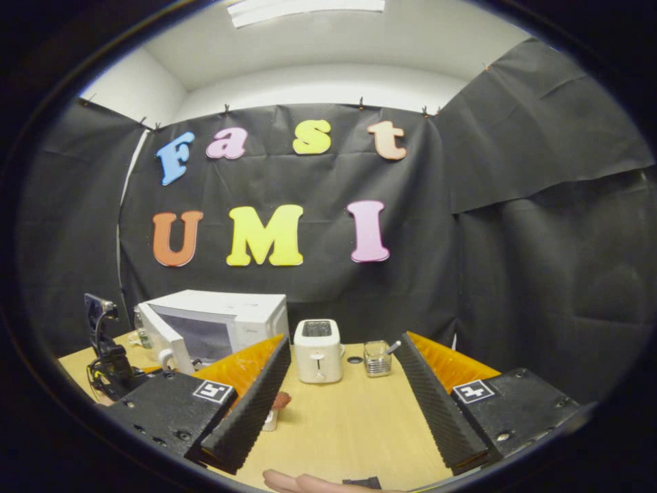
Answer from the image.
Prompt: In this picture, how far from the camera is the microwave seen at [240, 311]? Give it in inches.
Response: 20.9 in or so.

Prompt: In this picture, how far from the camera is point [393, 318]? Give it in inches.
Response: 36.3 in or so.

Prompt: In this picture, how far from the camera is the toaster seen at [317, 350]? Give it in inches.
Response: 20.4 in or so.

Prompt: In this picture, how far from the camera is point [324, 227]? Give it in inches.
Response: 38.2 in or so.

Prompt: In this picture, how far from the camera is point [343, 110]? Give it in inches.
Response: 40.7 in or so.

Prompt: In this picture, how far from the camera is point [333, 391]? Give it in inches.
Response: 19.0 in or so.

